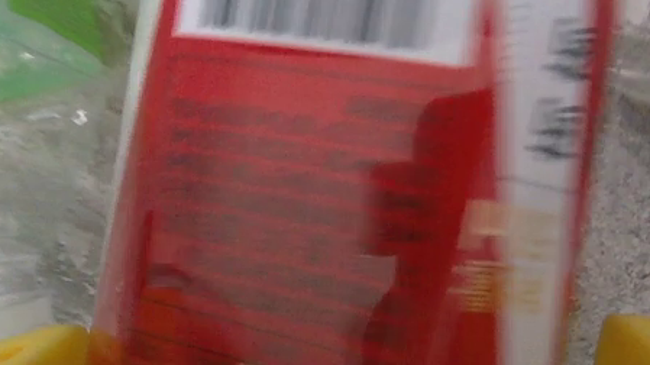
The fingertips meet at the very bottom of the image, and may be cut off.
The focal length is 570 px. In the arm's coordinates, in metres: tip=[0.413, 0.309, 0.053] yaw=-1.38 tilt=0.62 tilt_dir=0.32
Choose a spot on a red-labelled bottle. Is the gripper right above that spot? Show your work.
Red-labelled bottle: at (352, 177)
Spot straight below the gripper: (345, 348)
Error right in the image ≈ 0.004 m
Error up in the image ≈ 0.026 m
Image right, in the arm's axes = (cos(yaw), sin(yaw)) = (cos(-1.38), sin(-1.38)) = (0.190, -0.982)
Image up, in the arm's axes = (-sin(yaw), cos(yaw)) = (0.982, 0.190)
Move = error right × image right + error up × image up = 0.004 × (0.190, -0.982) + 0.026 × (0.982, 0.190) = (0.026, 0.001) m
Goal = tip + move = (0.413, 0.309) + (0.026, 0.001) = (0.439, 0.310) m
Length of the move = √(0.026² + 0.001²) = 0.026 m
Lined up (within 0.02 m)? 0.026 ≥ 0.02, so no
